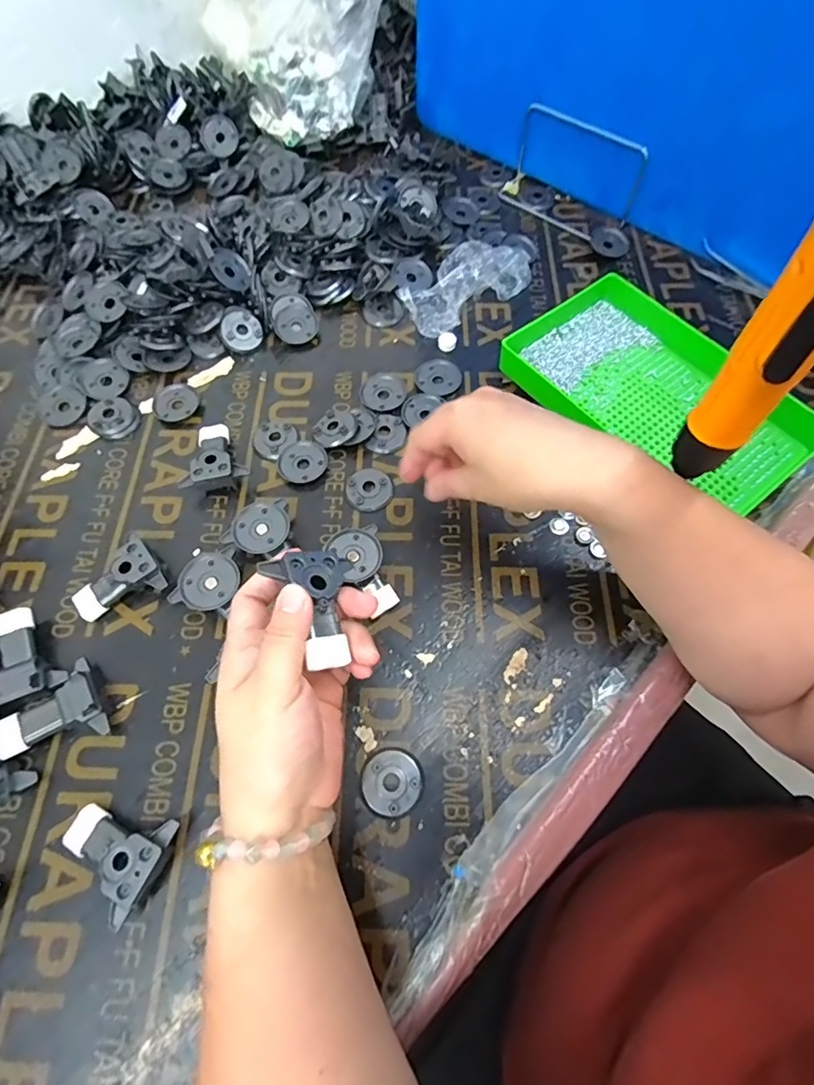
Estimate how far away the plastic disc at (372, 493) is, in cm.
43.8
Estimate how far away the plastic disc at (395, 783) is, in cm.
33.9
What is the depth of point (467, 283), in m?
0.527
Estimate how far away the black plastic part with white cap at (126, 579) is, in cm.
39.3
